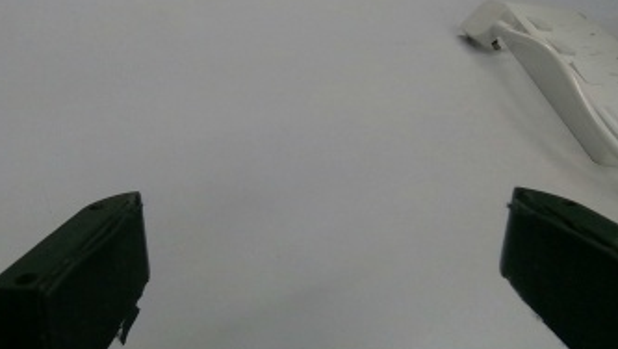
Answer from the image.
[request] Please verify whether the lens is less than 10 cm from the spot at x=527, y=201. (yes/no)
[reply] yes
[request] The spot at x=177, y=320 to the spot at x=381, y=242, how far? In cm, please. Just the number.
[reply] 10.3
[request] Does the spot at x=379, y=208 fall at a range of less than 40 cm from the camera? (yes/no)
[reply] yes
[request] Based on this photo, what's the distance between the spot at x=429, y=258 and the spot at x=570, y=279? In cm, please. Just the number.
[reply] 12.8
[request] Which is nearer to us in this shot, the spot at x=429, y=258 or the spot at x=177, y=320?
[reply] spot at x=177, y=320
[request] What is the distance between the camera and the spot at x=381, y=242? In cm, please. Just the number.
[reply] 20.3
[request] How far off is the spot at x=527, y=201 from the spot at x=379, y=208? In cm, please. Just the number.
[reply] 13.5
